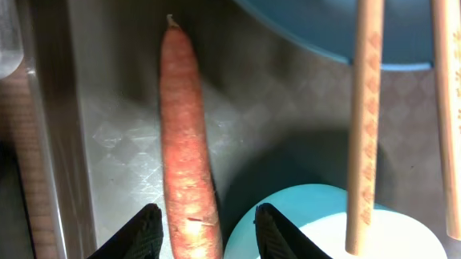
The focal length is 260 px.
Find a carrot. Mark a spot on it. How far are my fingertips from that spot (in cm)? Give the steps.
Where the fingertips would meet: at (203, 217), depth ≈ 9.5 cm
Carrot: at (191, 205), depth ≈ 12.5 cm
Ahead = object depth - fingertip depth = 12.5 - 9.5 = 3.0 cm
Right of the fingertips ≈ -0.6 cm
Down from the fingertips ≈ 0.5 cm
Distance = √(ahead² + right² + down²) = √(3.0² + (-0.6)² + 0.5²) = 3.1 cm
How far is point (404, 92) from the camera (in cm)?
15.3
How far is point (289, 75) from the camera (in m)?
0.14
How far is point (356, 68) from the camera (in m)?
0.09
